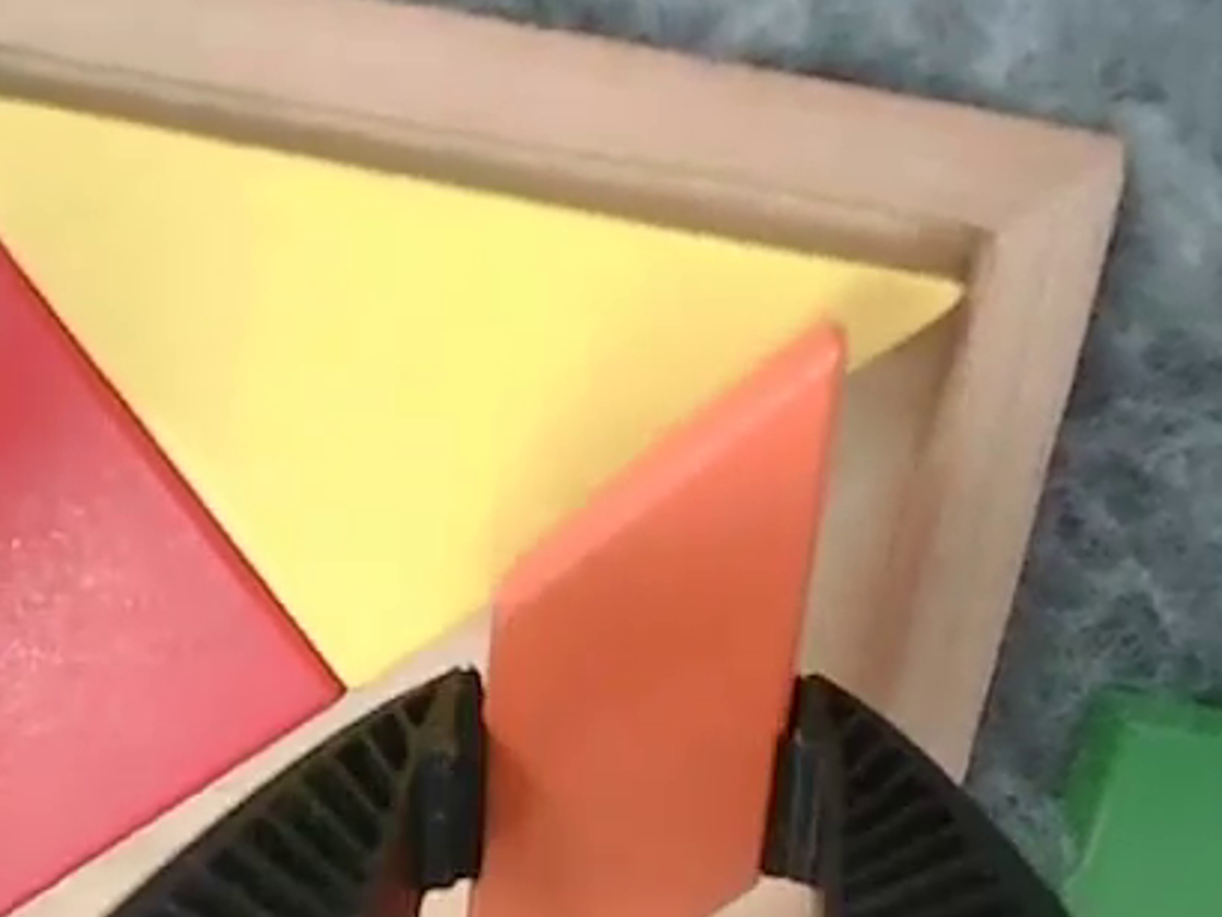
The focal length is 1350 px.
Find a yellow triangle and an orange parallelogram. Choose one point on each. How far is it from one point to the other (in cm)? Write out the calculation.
Yellow triangle: pixel (374, 327), depth: about 12.9 cm
Orange parallelogram: pixel (646, 688), depth: about 11.7 cm
Difference across the image: about 4.1 cm
Depth difference = 12.9 - 11.7 = 1.2 cm
Distance = sqrt(difference across the image^2 + depth difference^2) = sqrt(4.1^2 + 1.2^2) = 4.3 cm
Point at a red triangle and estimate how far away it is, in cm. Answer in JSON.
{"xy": [4, 569], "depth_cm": 13.8}
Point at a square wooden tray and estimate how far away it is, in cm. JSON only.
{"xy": [410, 52], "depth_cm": 12.1}
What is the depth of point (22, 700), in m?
0.142
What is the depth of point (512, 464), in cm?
13.1
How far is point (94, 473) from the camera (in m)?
0.134
